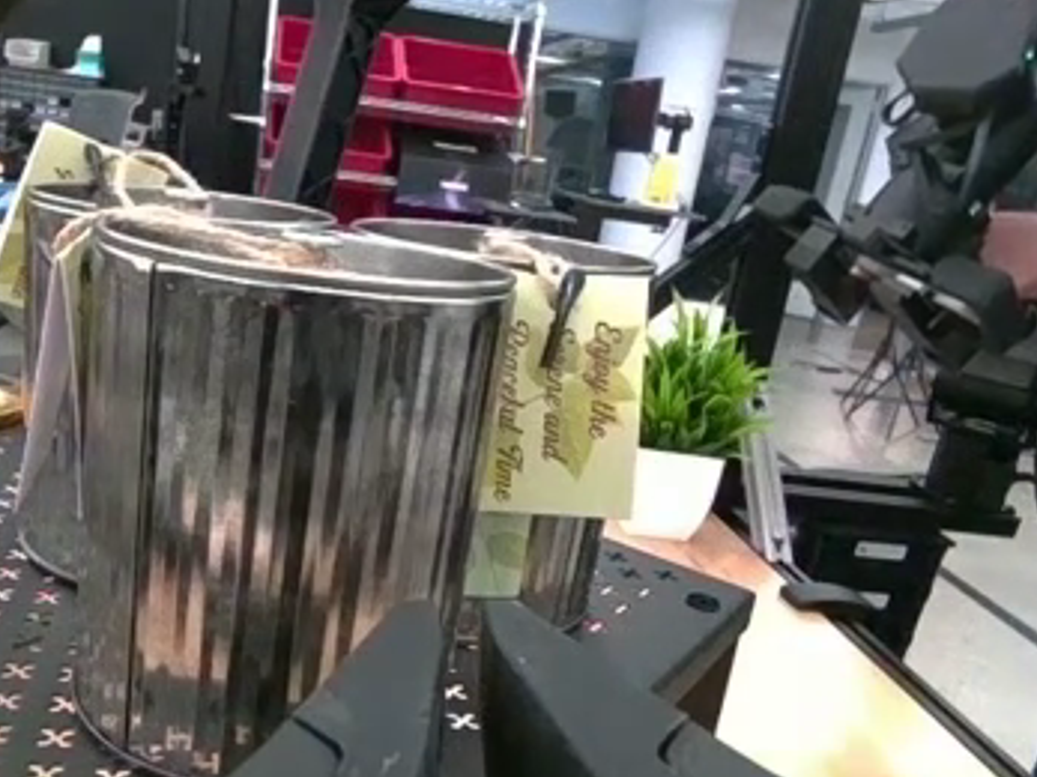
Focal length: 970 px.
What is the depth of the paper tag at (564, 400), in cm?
20.4
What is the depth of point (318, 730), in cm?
7.3
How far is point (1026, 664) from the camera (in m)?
2.581
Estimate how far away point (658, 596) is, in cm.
26.9
